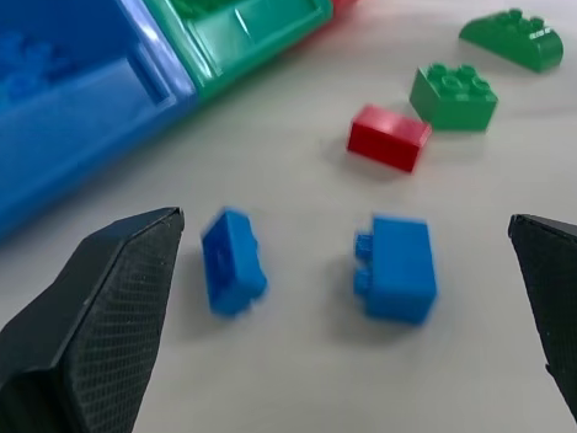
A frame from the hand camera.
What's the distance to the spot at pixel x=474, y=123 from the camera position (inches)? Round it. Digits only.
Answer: 9
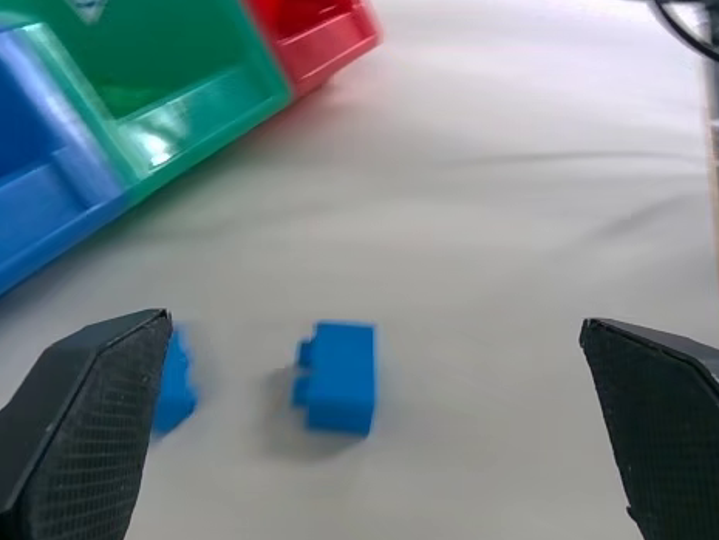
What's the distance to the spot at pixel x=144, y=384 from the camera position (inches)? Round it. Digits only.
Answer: 3
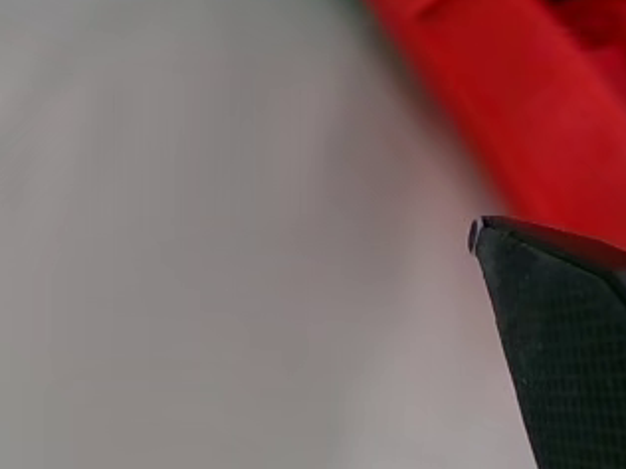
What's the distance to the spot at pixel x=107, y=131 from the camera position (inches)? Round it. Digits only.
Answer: 7
